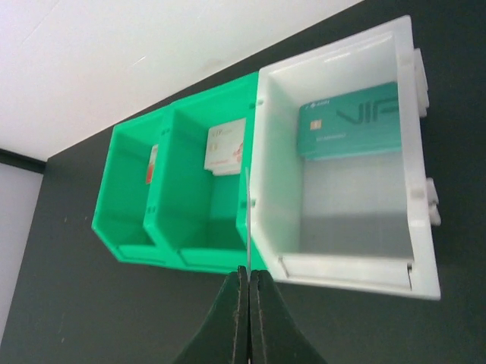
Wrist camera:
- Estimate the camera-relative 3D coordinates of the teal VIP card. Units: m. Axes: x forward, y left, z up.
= (0.258, -0.102, 0.052)
